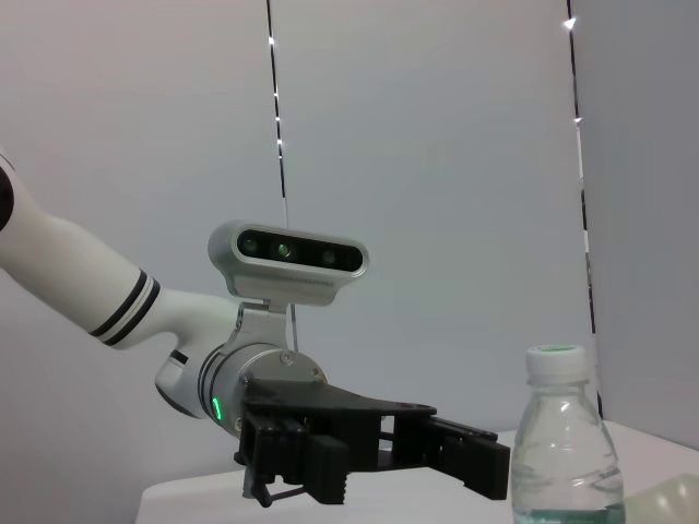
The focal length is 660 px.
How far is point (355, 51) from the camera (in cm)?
86.5
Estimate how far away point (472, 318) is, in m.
0.884
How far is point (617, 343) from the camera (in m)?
0.866
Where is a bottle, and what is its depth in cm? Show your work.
Location: (558, 448)
Opposite edges: (516, 435), (609, 435)
Size in the image = 609 - 516 = 93 px
Physical size ≈ 5.0 cm
Depth = focal length × physical size / size in the image = 660 × 5.0 / 93 = 35.5 cm
